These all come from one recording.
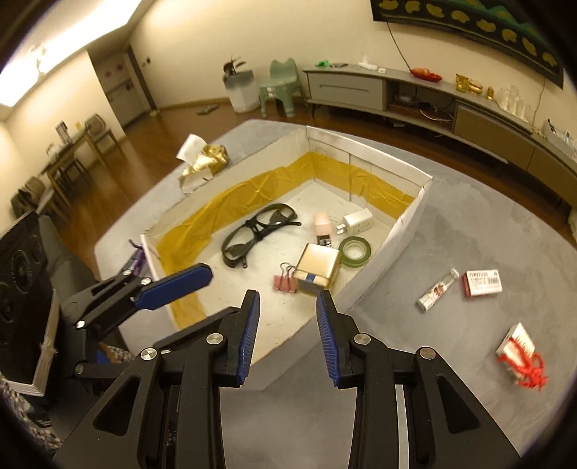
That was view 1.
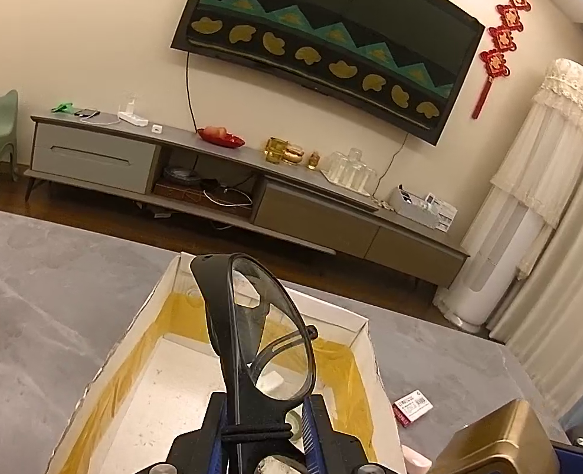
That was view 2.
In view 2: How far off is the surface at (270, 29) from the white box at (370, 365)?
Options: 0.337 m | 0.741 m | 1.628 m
1.628 m
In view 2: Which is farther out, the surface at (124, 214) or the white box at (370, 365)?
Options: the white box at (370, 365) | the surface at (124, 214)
the surface at (124, 214)
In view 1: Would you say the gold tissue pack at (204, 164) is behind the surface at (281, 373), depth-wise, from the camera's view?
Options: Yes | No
Yes
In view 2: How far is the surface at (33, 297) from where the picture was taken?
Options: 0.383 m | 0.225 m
0.383 m
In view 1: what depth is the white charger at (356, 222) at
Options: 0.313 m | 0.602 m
0.313 m
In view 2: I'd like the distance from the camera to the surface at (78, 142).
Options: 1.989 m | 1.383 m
1.383 m
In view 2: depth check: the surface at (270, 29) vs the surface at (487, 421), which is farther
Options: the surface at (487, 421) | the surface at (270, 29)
the surface at (270, 29)
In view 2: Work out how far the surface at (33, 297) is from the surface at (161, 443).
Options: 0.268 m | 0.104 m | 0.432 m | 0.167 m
0.268 m
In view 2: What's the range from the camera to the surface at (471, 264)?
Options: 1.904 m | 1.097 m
1.904 m
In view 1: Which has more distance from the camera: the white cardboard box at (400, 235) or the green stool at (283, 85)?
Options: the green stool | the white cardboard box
the green stool
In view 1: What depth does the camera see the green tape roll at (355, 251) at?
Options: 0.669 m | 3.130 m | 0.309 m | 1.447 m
0.309 m
